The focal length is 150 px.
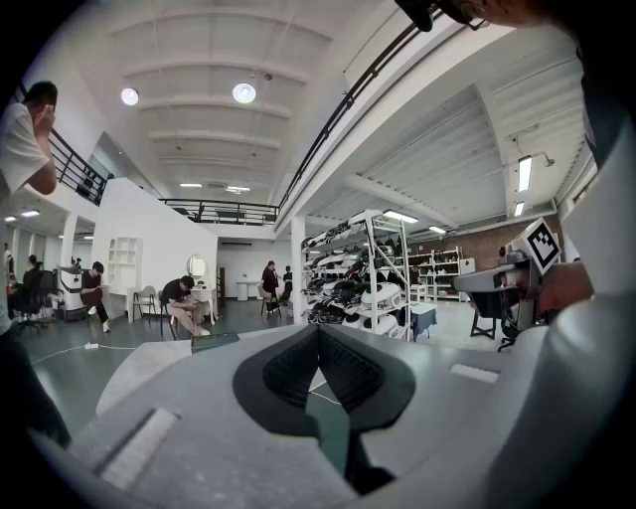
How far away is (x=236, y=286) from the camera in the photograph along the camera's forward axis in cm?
557.6

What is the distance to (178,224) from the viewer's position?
2.966 metres

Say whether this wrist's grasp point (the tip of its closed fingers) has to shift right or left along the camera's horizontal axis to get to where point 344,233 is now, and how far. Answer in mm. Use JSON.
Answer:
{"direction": "right", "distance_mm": 292}

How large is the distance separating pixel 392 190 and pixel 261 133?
5646mm

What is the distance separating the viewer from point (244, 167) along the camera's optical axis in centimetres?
659.7

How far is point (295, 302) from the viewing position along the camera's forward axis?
3.118 metres

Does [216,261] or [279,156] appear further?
[279,156]

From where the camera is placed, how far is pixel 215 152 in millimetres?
5221

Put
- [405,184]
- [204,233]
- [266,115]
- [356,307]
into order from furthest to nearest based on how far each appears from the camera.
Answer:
[266,115] → [204,233] → [405,184] → [356,307]

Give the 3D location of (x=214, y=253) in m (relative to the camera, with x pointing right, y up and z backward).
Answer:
(-2.624, -0.040, -3.375)

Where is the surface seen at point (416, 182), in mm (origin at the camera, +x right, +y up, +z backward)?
(1868, 1304, -2391)

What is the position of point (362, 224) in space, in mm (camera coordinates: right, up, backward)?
(451, 278, -1478)

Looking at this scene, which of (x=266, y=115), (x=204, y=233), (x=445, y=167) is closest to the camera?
(x=445, y=167)

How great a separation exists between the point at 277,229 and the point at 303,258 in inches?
97.39

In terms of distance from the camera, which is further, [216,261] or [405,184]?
[216,261]

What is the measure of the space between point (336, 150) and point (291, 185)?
276.8cm

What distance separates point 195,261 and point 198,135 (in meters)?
5.117

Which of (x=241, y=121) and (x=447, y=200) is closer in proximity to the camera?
(x=447, y=200)

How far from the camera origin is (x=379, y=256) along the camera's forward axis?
4.647 ft

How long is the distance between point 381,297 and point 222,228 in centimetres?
537.9

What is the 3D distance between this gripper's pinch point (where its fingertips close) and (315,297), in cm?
244.3

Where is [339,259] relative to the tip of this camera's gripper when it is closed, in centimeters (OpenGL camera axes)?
(28.2, -6.1, -189.3)

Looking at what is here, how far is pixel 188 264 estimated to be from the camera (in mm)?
3021

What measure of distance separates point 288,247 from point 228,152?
5182 mm

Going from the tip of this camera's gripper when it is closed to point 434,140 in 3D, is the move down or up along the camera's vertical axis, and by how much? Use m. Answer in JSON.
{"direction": "up", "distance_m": 1.501}

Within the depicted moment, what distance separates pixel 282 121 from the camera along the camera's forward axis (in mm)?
4546

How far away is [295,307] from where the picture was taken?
3.126 metres
